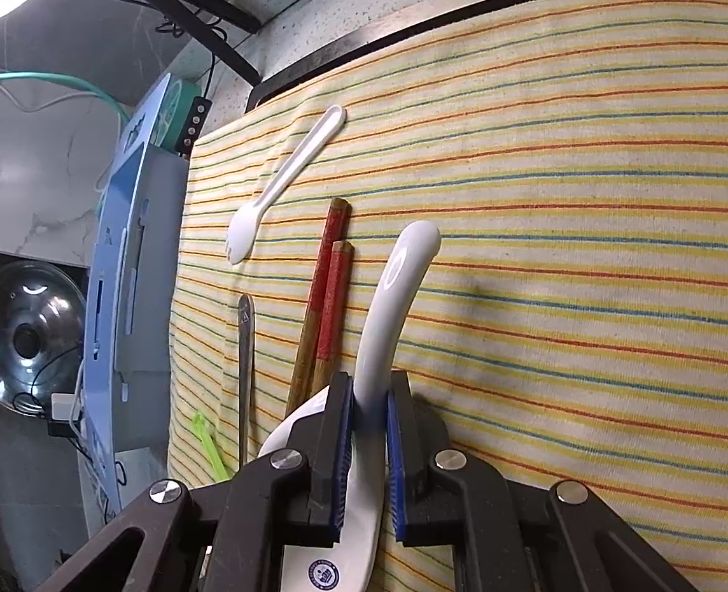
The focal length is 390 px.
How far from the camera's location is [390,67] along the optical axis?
148 mm

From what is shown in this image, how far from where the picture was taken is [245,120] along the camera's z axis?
228mm

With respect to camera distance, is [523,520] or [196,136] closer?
[523,520]

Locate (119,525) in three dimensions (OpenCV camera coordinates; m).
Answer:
(-0.046, 0.043, 0.054)

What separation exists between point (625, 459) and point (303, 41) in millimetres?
340

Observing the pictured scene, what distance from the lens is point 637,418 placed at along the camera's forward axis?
0.252 ft

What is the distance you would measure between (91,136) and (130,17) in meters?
0.272

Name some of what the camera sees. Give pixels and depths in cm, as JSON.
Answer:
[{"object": "striped cloth", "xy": [621, 221], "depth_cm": 8.5}]

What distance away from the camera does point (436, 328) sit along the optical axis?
0.405 feet

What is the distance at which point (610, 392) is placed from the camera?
0.083m

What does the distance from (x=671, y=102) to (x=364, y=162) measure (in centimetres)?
11.8

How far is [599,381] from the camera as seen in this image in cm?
8.6

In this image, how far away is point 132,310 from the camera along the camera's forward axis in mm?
260

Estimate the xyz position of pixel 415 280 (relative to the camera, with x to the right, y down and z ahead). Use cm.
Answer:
(1.4, -0.4, 10.4)

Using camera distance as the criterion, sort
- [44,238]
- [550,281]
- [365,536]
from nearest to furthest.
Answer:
[550,281]
[365,536]
[44,238]

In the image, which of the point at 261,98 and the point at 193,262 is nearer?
the point at 193,262

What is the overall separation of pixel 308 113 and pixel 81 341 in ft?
2.302

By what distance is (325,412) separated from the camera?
100mm
